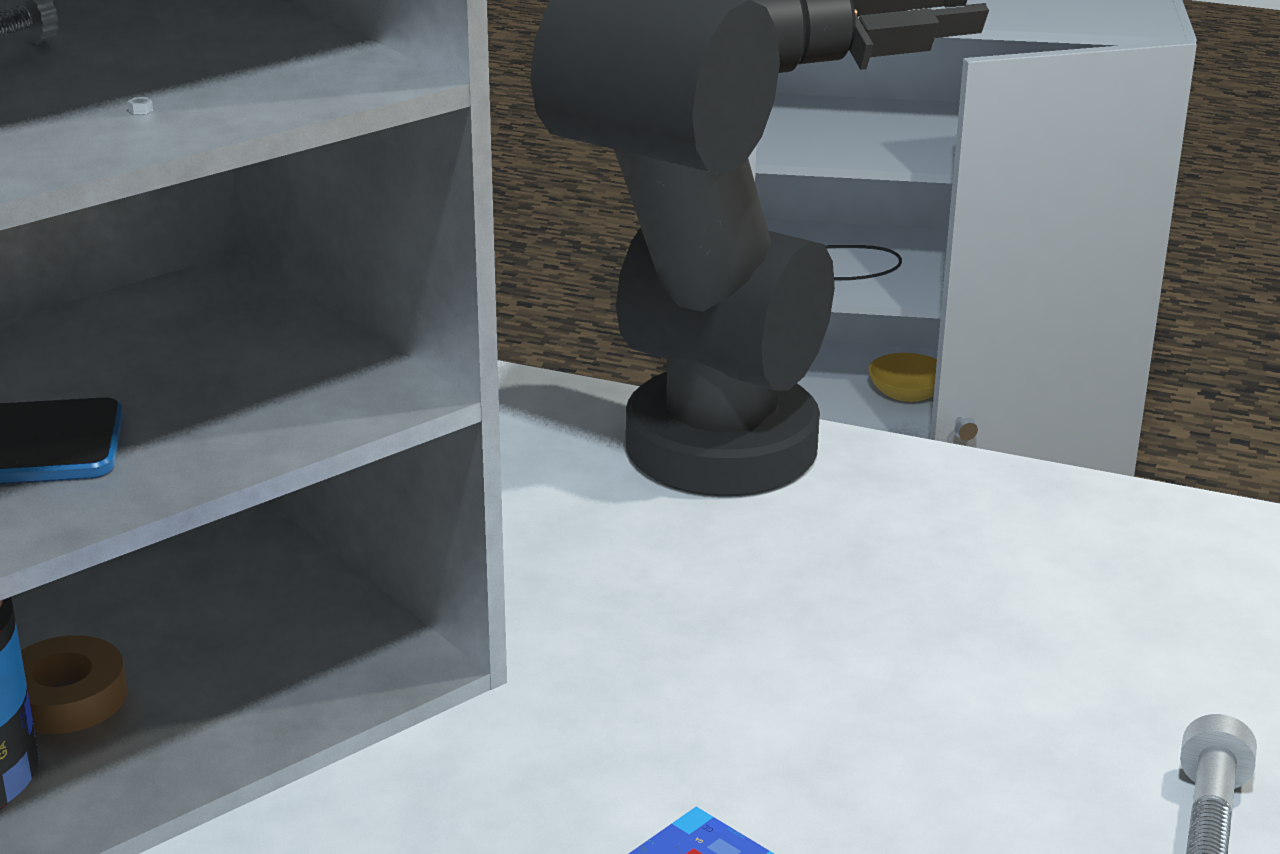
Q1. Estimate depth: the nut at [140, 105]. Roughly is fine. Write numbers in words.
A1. Ninety-two centimetres.

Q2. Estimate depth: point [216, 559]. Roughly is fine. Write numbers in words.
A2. One hundred twenty-three centimetres.

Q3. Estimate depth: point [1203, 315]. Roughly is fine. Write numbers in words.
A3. Three hundred sixty-seven centimetres.

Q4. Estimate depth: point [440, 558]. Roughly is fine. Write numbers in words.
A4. One hundred fourteen centimetres.

